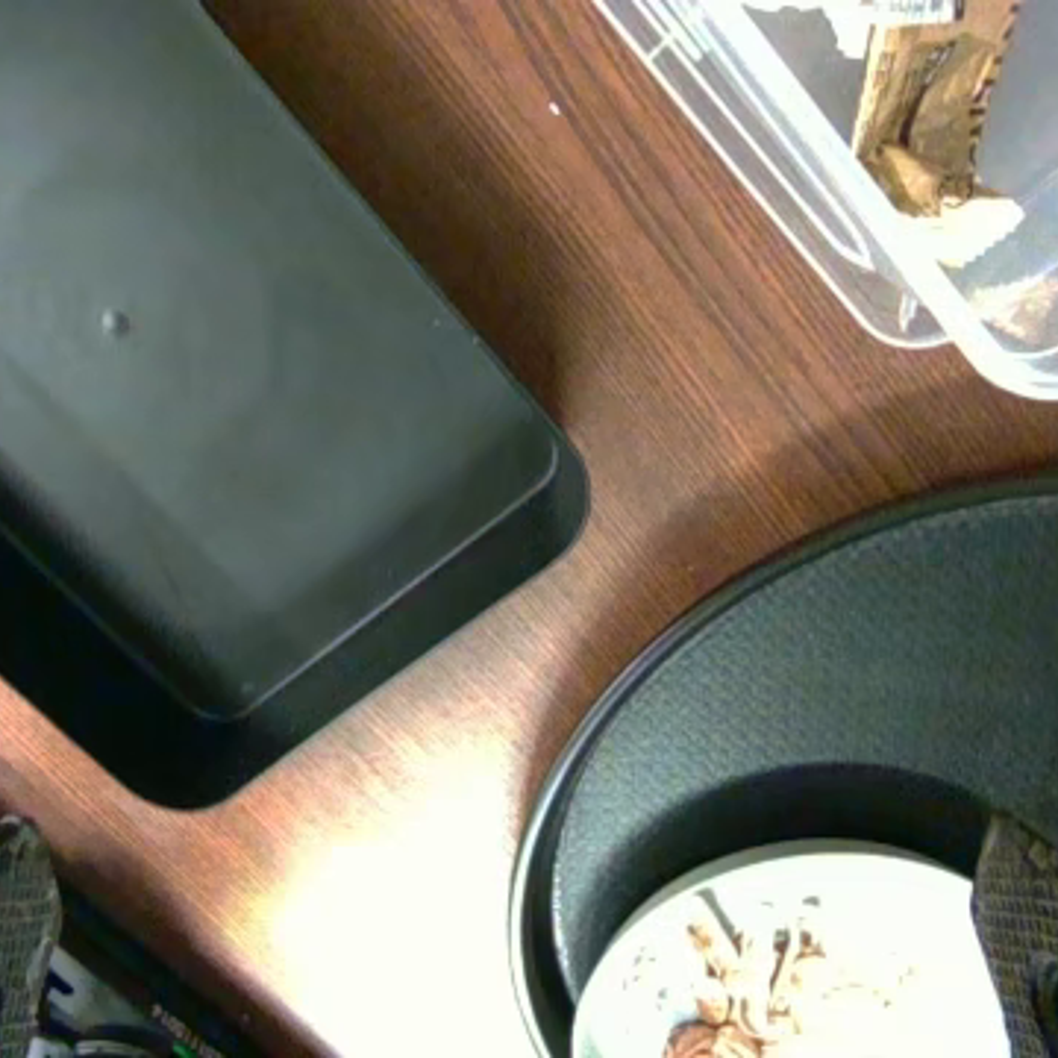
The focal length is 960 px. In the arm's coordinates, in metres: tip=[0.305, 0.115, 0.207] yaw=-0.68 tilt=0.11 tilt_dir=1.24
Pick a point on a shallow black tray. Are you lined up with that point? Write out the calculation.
Shallow black tray: at (22, 204)
Where the gripper would land: (543, 411)
Offset right in the picture ≈ -0.158 m
Offset up in the picture ≈ 0.059 m
Picture right, in the arm's axes = (cos(yaw), sin(yaw)) = (cos(-0.68), sin(-0.68)) = (0.778, -0.629)
Picture up, in the arm's axes = (-sin(yaw), cos(yaw)) = (0.629, 0.778)
Move = offset right · picture right + offset up · picture up = -0.158 · (0.778, -0.629) + 0.059 · (0.629, 0.778) = (-0.086, 0.145) m
Target = tip + move = (0.305, 0.115) + (-0.086, 0.145) = (0.219, 0.260) m
Length of the move = √((-0.086)² + 0.145²) = 0.169 m
Lined up (within 0.02 m)? 0.169 ≥ 0.02, so no
